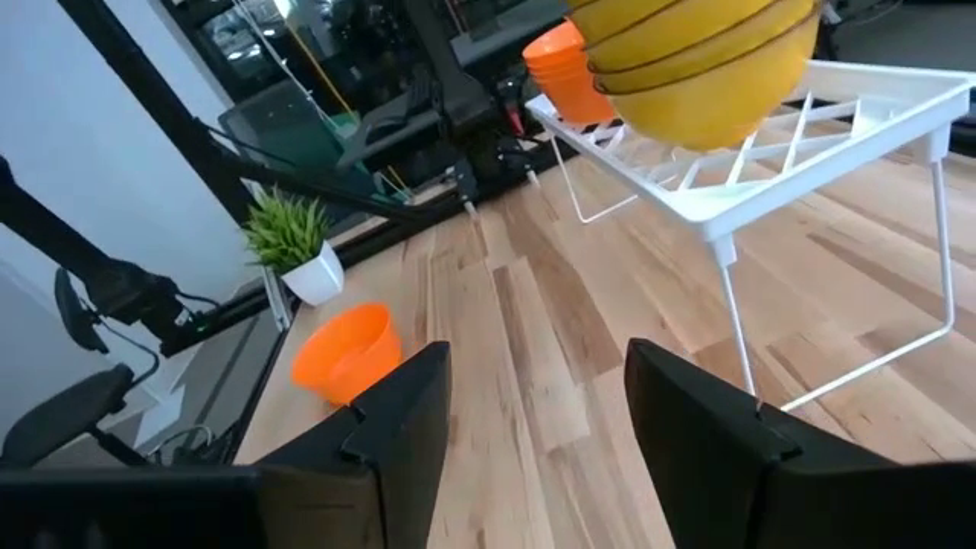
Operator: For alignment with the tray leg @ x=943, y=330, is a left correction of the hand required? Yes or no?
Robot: No.
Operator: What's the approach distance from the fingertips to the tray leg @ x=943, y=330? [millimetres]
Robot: It's 166 millimetres.
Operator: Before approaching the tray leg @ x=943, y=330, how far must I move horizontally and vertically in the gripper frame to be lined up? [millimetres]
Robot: Move the gripper 253 millimetres to the right and 77 millimetres down.
